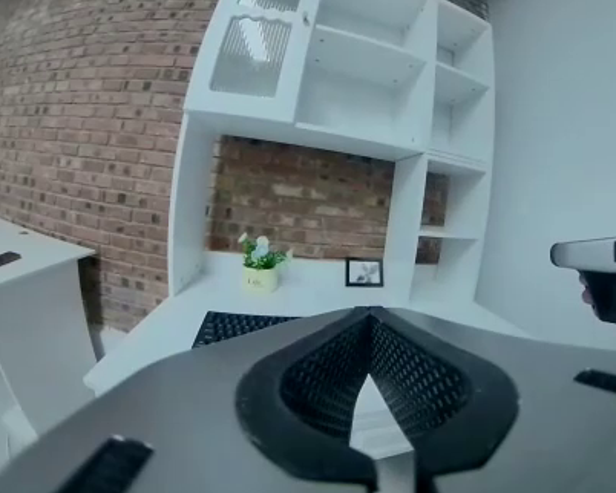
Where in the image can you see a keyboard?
232,329
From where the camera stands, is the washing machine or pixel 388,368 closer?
Not in frame.
